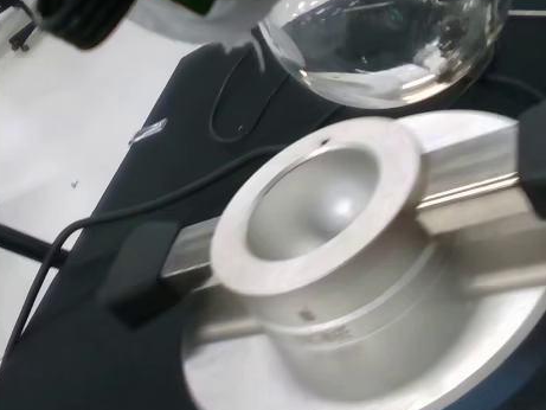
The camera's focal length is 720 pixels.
Report the depth value at the bowl-shaped hollow at (x=309, y=210). Measure in cm. No need to be exact. Don't use digits. twenty-five centimetres
Report the depth value at pixel (x=8, y=194). Measure in cm. No need to be exact. Don't use digits. three hundred forty-eight centimetres
Report the depth value at pixel (x=404, y=217). Measure in cm. No need to be exact. Don't use digits. twenty centimetres
Report the depth value at pixel (x=466, y=409). Measure in cm. No need to be exact. Don't use digits. nineteen centimetres
Report the depth value at pixel (x=25, y=128). Measure in cm. No need to be exact. Don't use digits. four hundred seventeen centimetres
Report the depth value at pixel (x=79, y=249). Measure in cm. No need to be exact. Don't use digits. sixty-two centimetres
